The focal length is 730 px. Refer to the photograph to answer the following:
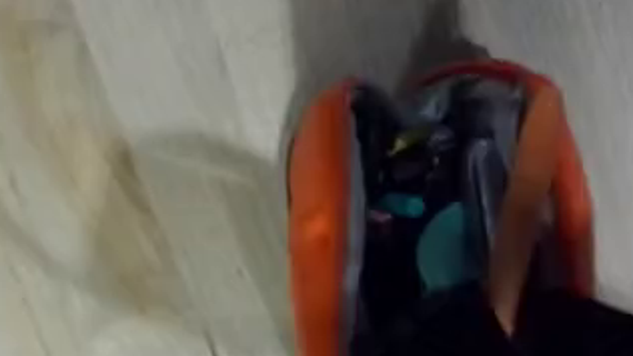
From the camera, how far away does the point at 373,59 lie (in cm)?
27.8

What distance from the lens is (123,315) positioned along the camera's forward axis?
29.6 cm

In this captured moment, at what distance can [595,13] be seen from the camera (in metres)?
0.274

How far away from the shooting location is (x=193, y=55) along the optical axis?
0.911ft

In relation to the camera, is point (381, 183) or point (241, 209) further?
point (241, 209)

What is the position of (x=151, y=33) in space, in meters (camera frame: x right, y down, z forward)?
(-0.060, -0.053, 0.276)

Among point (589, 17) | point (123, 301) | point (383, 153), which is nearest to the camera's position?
point (383, 153)

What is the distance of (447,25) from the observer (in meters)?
0.275

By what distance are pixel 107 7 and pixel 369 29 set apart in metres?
0.096

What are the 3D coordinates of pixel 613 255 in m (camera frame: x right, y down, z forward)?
(0.121, 0.031, 0.291)

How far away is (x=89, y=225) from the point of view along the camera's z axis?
28.9cm

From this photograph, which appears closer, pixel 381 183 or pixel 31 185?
pixel 381 183

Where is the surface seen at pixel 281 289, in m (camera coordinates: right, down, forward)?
(-0.014, 0.045, 0.294)

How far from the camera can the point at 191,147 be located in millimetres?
284

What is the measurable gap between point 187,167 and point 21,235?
0.236ft

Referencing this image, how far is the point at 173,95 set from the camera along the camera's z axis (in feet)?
0.919

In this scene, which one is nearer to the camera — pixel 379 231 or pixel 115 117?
pixel 379 231

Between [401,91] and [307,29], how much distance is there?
0.137ft

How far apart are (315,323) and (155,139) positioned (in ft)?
0.371

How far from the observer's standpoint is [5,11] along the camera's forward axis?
275mm

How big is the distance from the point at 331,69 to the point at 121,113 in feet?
0.266

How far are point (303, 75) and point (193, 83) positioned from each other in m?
0.041

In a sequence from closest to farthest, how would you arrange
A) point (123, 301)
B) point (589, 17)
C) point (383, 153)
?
point (383, 153), point (589, 17), point (123, 301)
